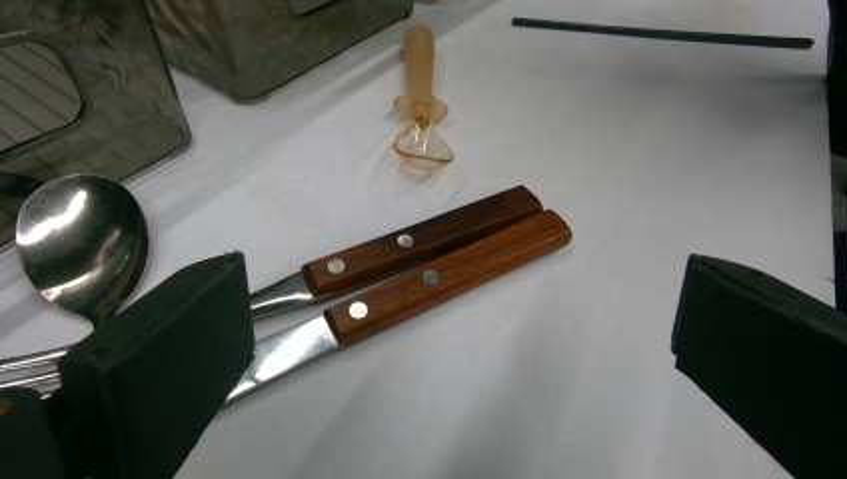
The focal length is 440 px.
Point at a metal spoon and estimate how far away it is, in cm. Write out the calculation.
Location: (80, 240)
Edge pixels: (23, 209), (140, 273)
Size in pixels = sqrt((140 - 23)^2 + (273 - 209)^2) = 133 px
Physical size: about 4.1 cm
Distance = focal length * physical size / size in pixels = 440 * 4.1 / 133 = 13.6 cm
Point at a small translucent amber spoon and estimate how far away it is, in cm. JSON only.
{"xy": [422, 148], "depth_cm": 20.6}
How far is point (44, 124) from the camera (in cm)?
13.8
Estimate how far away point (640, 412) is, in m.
0.138
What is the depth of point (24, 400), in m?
0.045
